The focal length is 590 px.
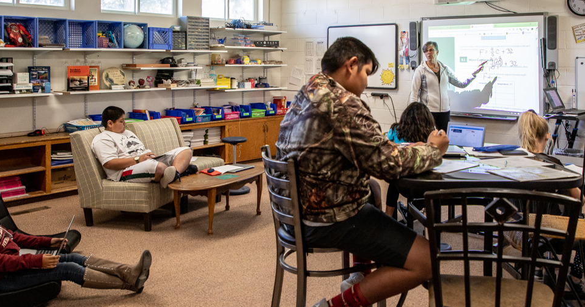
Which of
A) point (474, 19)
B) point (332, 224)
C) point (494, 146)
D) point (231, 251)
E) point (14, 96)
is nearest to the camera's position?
point (332, 224)

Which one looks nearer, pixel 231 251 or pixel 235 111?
pixel 231 251

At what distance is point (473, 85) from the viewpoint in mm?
6539

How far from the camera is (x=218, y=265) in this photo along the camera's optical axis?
12.6ft

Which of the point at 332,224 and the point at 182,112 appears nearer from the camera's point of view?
the point at 332,224

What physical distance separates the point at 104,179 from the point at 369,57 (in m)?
3.23

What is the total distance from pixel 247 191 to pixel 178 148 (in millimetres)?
1129

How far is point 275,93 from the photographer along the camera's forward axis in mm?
8465

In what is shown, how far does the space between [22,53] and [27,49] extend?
241 mm

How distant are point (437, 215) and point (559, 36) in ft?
14.8

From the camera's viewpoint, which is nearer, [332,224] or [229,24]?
[332,224]

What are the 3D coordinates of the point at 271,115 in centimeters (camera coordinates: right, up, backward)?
(-29, 51, -785)

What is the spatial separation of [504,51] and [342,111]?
4.92m

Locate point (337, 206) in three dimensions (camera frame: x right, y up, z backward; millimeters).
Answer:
(148, -174, -1917)

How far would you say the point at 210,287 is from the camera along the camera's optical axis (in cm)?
345

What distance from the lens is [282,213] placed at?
6.68 ft

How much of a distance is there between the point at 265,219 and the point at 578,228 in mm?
2712

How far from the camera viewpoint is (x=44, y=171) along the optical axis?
5.47m

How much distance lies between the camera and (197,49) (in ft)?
23.0

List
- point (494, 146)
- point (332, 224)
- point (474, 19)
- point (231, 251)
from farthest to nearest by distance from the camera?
point (474, 19) > point (231, 251) > point (494, 146) > point (332, 224)

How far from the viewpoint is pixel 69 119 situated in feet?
20.1

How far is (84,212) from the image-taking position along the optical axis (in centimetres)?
478

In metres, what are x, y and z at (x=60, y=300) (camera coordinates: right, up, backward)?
(-1.29, -0.82, -3.22)
